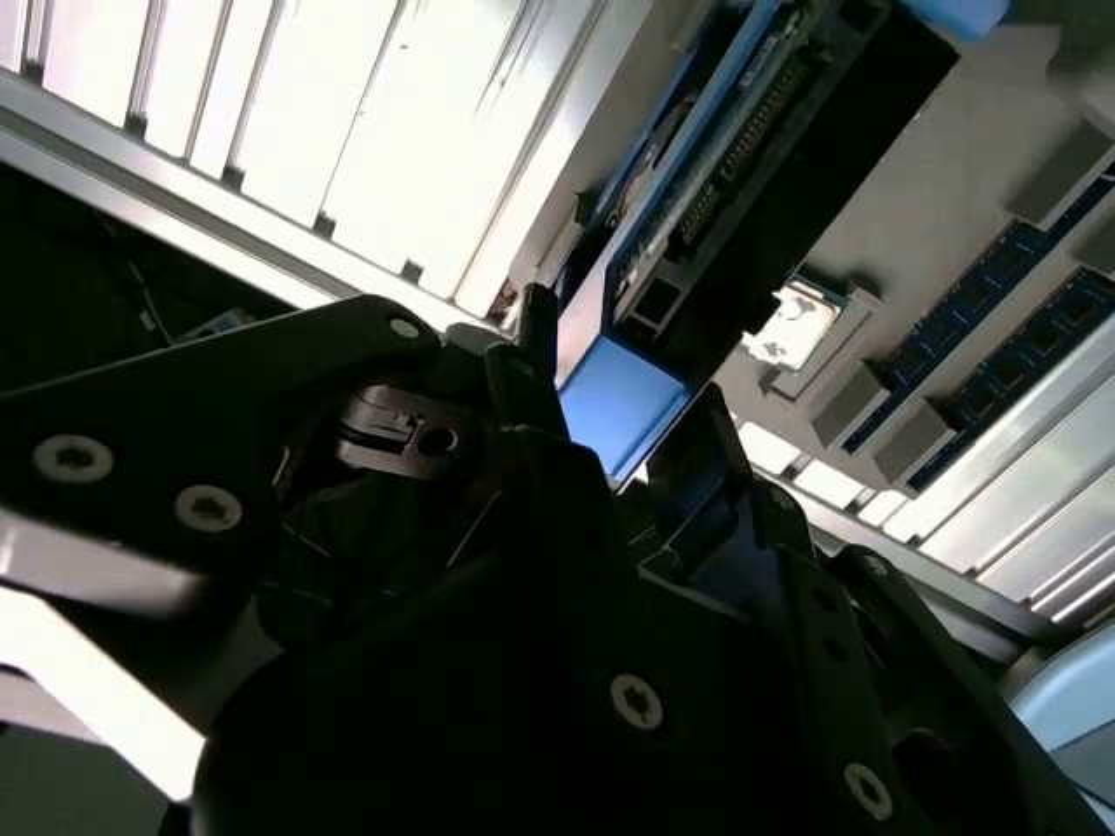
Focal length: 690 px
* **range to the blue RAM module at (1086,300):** 26 cm
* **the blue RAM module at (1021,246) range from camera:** 25 cm
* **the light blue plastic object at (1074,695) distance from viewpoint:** 35 cm
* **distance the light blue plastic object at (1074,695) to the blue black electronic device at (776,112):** 38 cm
